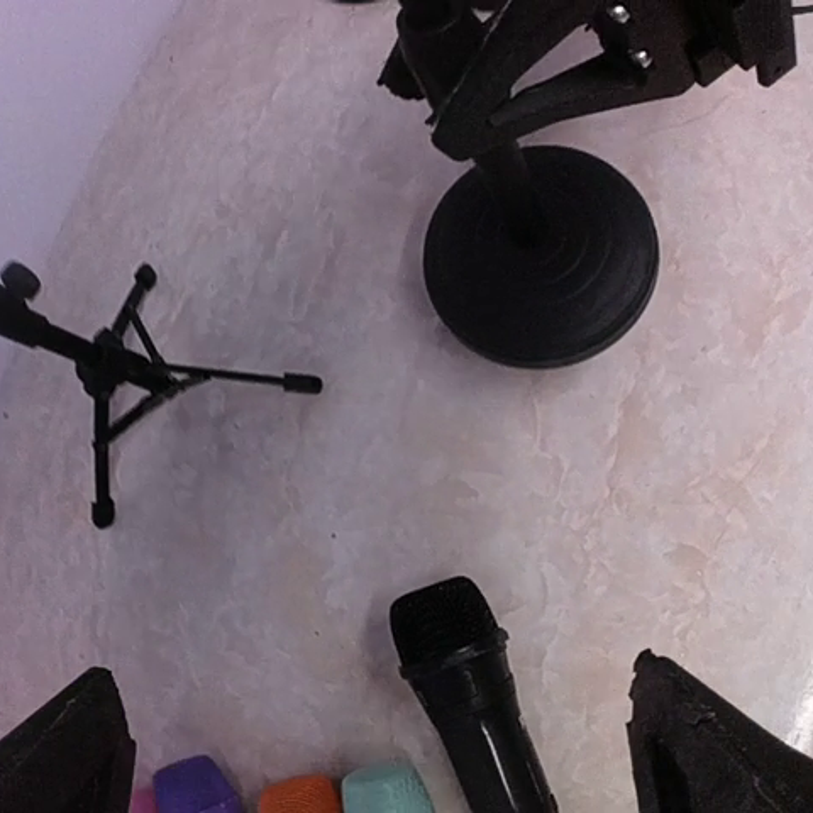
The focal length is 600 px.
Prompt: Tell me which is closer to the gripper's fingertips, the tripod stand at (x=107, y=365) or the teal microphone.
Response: the teal microphone

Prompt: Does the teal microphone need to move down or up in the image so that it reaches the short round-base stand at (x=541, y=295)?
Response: up

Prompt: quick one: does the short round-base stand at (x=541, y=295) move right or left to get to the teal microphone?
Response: left

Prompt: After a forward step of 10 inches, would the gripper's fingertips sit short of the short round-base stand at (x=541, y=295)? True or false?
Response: false

